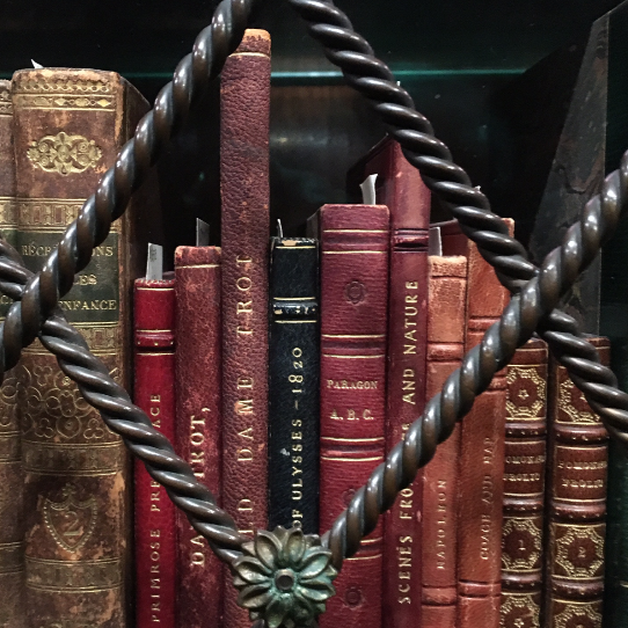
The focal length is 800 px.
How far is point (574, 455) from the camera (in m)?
0.310
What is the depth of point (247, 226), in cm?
28.8
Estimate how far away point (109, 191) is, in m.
0.233
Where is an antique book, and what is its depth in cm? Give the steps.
Location: (294, 384)
Endpoints: (294, 238), (294, 523)
Apparent size = 523 − 238 = 285 px
Actual size ≈ 10.5 cm
Depth = focal length × actual size ÷ apparent size = 800 × 10.5 ÷ 285 = 29.5 cm
